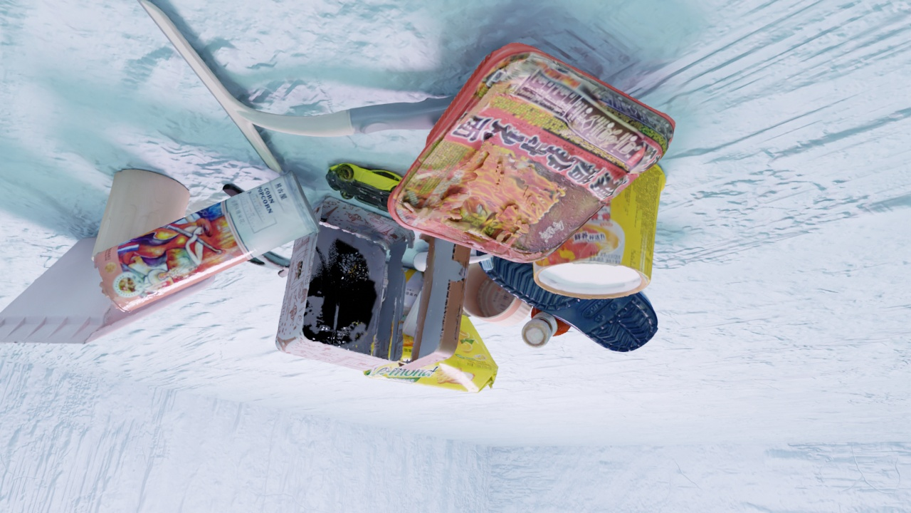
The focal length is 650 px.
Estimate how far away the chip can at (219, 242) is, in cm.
68.2
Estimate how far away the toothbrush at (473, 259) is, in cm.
78.2
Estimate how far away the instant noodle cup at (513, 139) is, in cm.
51.4
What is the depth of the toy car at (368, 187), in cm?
68.1
